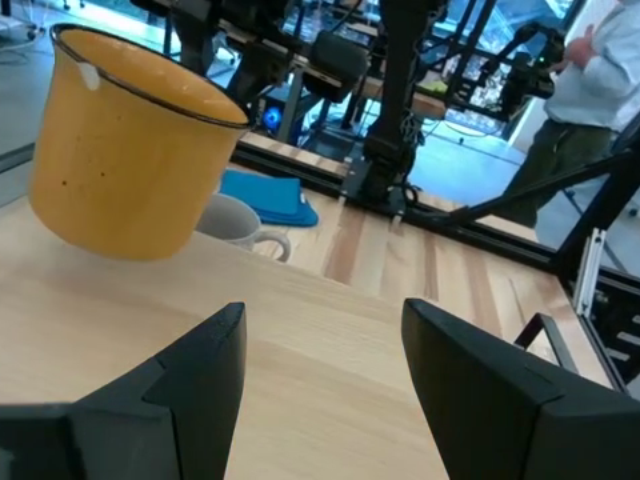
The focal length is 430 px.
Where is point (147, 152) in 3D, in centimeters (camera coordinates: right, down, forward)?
(-8.6, -4.4, 20.9)

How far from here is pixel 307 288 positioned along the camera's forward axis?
1.094 ft

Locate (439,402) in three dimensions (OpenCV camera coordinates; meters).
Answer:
(0.024, 0.032, 0.088)

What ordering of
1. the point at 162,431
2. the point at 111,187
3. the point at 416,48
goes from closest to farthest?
the point at 162,431
the point at 111,187
the point at 416,48

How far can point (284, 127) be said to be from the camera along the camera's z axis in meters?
2.500

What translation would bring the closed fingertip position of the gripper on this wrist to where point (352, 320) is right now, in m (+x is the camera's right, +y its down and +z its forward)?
(0.023, 0.039, 0.211)

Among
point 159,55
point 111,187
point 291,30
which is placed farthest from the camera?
point 291,30

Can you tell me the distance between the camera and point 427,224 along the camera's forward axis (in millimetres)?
851

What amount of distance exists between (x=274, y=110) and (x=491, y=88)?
3.996 ft

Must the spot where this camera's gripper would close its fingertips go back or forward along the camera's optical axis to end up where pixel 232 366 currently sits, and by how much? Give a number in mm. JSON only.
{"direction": "back", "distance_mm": 25}

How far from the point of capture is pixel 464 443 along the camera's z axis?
7.9 cm

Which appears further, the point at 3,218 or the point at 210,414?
the point at 3,218

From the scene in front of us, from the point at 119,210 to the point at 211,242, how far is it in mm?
128

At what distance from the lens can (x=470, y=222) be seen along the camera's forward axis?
2.840 feet

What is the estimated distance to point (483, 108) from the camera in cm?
228.5

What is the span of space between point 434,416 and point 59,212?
215 millimetres

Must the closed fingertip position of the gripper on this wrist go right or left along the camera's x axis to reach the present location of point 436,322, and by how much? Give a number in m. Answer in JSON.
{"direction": "right", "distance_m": 0.024}

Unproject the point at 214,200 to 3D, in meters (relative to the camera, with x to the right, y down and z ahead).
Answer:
(-0.130, -0.048, 0.519)

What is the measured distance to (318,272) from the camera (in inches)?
24.17

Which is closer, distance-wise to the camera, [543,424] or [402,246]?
[543,424]

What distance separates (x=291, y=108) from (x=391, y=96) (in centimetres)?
186.2

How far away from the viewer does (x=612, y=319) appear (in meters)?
0.854

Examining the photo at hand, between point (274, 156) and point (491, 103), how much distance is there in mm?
1827

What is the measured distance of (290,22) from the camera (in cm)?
33.6

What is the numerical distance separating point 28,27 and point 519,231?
4551mm

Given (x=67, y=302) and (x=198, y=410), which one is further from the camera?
(x=67, y=302)

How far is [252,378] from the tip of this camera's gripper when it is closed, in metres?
0.157
